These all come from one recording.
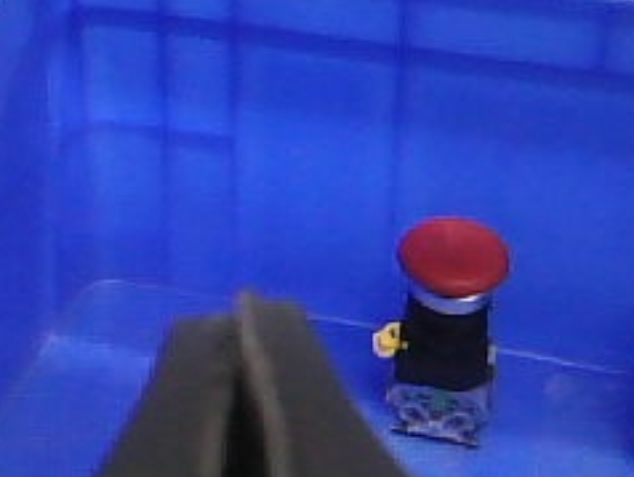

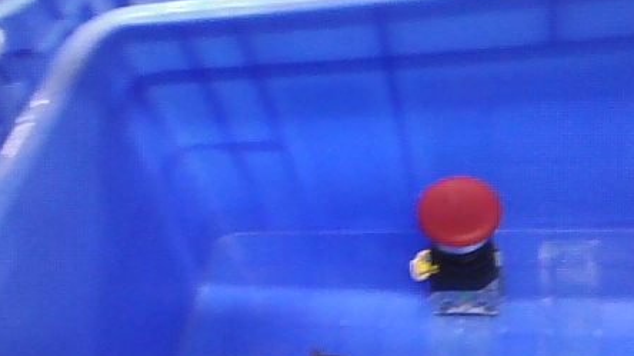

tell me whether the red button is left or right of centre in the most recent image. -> Right
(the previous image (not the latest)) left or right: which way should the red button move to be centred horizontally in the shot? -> Left
